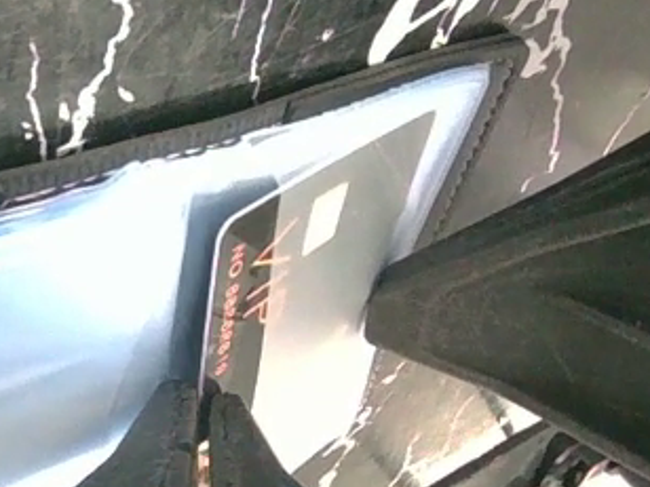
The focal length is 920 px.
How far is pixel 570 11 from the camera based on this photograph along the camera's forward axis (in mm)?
175

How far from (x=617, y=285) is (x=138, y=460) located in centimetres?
8.9

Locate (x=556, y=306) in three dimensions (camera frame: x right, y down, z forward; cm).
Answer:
(3.9, 1.1, 16.3)

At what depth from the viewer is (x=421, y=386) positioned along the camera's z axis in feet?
0.84

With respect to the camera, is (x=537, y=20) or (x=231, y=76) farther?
(x=537, y=20)

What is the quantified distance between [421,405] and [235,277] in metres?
0.14

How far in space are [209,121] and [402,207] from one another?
5.7 cm

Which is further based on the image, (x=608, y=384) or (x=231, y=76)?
(x=608, y=384)

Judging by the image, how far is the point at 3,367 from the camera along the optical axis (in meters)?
0.12

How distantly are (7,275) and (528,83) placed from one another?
11.1cm

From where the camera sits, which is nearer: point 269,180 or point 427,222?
point 269,180

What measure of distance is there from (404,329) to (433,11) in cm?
6.2

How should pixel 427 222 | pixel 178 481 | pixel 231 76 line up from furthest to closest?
pixel 427 222 > pixel 231 76 > pixel 178 481

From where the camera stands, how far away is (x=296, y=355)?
6.83 inches

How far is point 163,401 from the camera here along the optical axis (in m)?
0.13

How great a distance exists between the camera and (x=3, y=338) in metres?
0.12

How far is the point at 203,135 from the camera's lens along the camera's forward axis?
125 millimetres

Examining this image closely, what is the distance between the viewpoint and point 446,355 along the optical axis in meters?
0.18

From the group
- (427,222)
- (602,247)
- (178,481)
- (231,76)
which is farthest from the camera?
(427,222)

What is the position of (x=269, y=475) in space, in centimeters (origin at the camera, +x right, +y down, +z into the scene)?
(-0.6, 2.6, 10.1)

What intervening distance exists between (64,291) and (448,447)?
0.23m

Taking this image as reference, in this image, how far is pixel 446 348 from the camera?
0.583 ft

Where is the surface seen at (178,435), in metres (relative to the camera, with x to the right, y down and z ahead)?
(-0.019, 0.025, 0.115)
